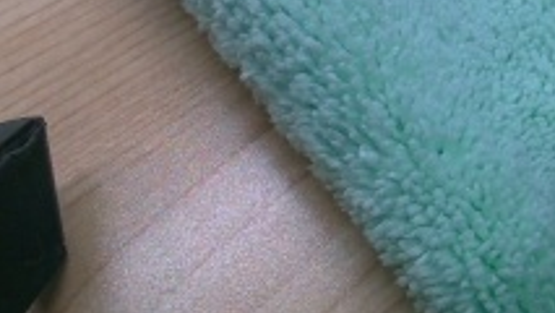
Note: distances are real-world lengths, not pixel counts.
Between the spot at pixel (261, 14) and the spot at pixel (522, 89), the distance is 44 millimetres.
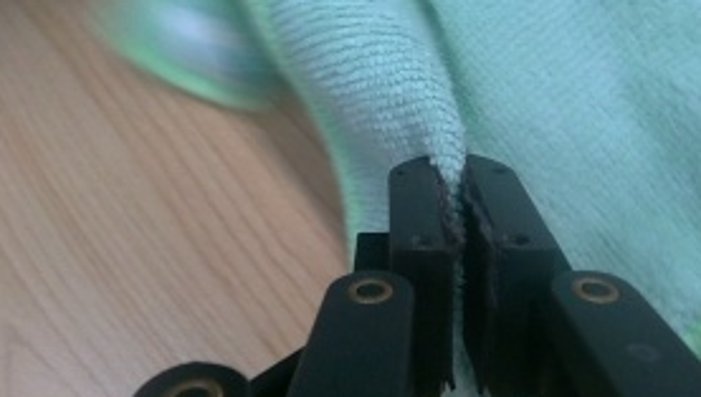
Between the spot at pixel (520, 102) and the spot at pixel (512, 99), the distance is 2 millimetres.
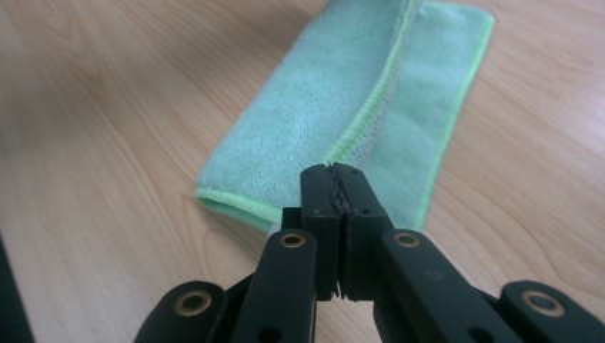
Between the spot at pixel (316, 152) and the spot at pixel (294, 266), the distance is 141 millimetres.
